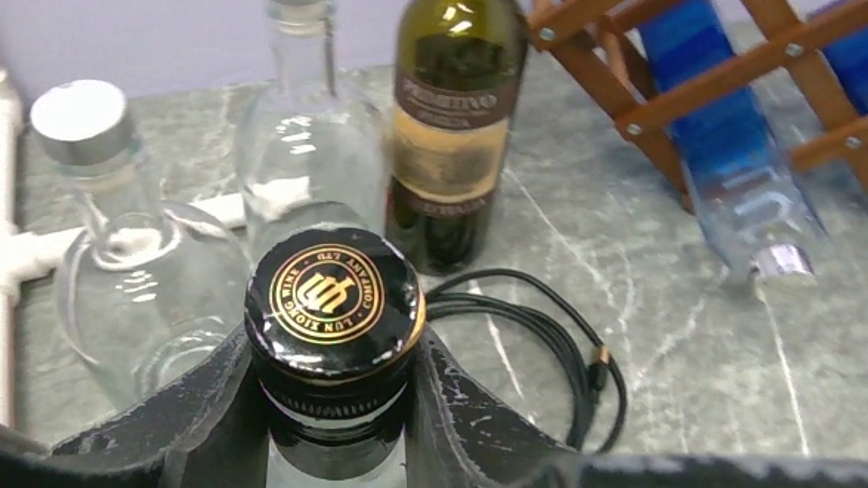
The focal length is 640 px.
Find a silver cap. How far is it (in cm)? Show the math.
Position in the image: (80, 114)
Opposite edges: (39, 134), (128, 112)
Apparent span = √((128 - 39)² + (134 - 112)²) = 92 px
Actual span ≈ 3.0 cm
Distance from the camera = focal length · actual span / apparent span = 640 · 3.0 / 92 = 20.9 cm
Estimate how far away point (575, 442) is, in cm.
38.4
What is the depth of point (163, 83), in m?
0.603
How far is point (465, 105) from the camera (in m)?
0.346
